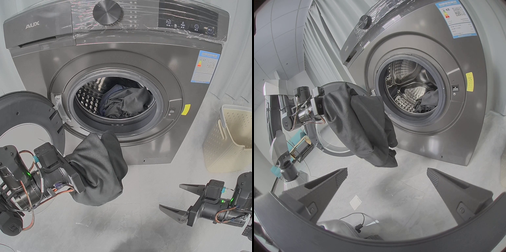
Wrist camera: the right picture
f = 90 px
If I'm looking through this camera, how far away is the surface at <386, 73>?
36.6 cm

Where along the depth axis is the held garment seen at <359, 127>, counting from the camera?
20.7 cm

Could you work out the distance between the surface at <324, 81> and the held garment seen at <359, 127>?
212.3 cm

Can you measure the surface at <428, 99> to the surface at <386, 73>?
24.4 cm

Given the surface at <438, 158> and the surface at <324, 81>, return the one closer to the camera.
the surface at <438, 158>

